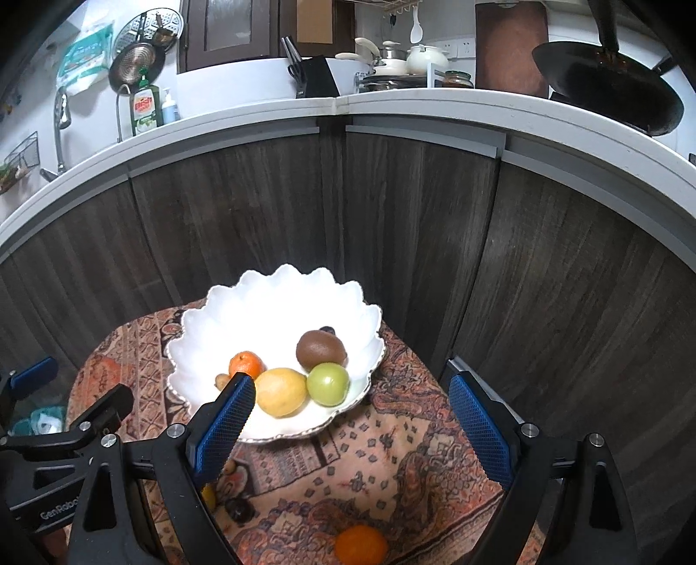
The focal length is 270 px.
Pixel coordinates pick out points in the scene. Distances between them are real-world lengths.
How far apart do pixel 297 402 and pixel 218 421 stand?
21.2 cm

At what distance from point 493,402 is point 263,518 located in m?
0.261

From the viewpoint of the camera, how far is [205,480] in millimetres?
58

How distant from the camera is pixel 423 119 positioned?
0.295m

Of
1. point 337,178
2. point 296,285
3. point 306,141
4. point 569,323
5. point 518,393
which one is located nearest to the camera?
point 569,323

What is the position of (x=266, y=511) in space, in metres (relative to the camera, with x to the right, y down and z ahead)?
(-0.088, 0.219, 0.202)

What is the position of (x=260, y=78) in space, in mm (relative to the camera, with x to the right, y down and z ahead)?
(-345, -835, 717)

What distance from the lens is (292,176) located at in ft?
1.689

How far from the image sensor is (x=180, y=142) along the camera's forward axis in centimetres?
35.4

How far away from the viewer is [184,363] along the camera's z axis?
0.296 m

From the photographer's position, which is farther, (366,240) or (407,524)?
(366,240)

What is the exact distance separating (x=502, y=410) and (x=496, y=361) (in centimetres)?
30.8

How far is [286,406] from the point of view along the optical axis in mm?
266

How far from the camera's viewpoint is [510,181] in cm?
23.4

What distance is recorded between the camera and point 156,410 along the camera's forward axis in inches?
11.04

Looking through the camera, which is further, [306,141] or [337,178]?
[337,178]

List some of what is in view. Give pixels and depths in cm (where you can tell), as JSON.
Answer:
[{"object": "orange", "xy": [361, 544]}, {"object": "white scalloped bowl", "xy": [204, 322], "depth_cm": 35.7}]

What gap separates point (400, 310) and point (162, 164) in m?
0.546
